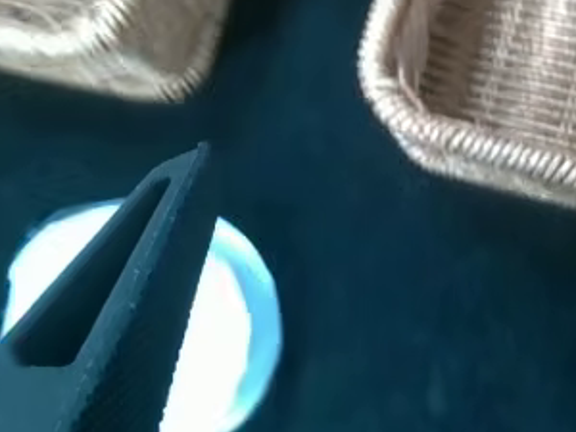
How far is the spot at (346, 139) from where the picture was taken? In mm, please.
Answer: 258 mm
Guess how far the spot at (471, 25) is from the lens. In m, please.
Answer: 0.241 m
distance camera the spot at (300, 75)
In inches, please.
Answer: 10.5 in
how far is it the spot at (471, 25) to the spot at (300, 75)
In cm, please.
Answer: 7.4 cm
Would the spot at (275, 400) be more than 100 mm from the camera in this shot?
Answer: yes
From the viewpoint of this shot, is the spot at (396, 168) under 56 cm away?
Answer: yes
